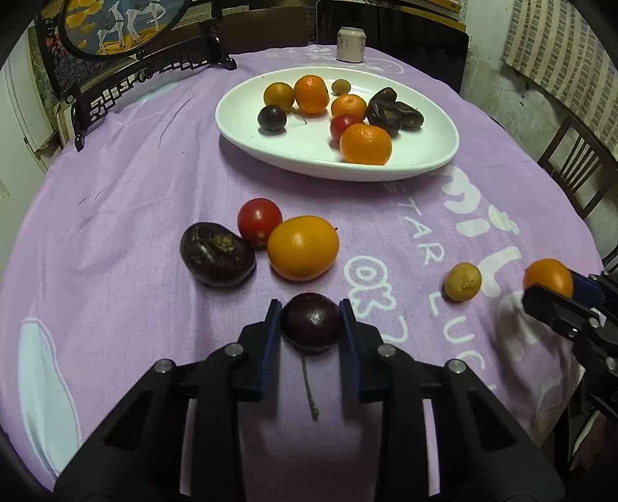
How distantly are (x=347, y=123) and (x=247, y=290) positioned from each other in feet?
0.506

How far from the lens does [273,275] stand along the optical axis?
0.466 ft

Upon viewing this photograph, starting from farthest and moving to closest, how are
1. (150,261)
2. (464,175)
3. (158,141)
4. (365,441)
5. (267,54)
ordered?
(267,54)
(158,141)
(464,175)
(150,261)
(365,441)

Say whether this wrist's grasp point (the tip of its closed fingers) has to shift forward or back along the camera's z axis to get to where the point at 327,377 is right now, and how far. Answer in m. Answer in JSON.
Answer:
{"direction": "back", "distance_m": 0.021}

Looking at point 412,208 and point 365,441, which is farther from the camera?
point 412,208

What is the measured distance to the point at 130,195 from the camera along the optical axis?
17.7 centimetres

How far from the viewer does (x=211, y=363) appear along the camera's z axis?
69 mm

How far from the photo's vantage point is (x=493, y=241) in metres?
0.155

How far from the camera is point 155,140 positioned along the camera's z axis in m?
0.224

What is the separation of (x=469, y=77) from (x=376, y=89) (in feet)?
4.920

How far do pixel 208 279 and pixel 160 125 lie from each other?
26.5cm

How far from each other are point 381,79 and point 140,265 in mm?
359

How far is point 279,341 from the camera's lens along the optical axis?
0.107 m

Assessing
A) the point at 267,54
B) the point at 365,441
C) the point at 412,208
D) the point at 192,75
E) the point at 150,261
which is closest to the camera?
the point at 365,441

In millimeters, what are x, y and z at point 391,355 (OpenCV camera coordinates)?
(29, 38, 72)

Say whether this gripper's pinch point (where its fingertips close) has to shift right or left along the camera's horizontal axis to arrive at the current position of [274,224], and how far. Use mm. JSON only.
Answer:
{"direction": "left", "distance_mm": 20}

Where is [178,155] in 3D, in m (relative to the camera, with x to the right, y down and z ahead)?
(-0.136, -0.094, 0.208)

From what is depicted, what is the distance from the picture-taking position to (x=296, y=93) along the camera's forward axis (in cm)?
21.4

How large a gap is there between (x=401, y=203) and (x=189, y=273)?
0.530 ft

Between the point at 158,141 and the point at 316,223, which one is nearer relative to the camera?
the point at 316,223

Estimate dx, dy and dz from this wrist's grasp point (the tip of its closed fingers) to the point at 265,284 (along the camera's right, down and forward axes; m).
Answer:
(-0.026, -0.011, 0.008)

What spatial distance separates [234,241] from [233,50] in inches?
46.88

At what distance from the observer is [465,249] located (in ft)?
0.502

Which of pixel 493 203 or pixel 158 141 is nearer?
pixel 493 203

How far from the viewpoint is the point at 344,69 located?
278mm

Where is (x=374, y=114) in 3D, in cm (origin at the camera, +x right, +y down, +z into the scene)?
(6.4, -12.7, 20.0)

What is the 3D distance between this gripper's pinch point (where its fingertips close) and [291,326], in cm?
2.8
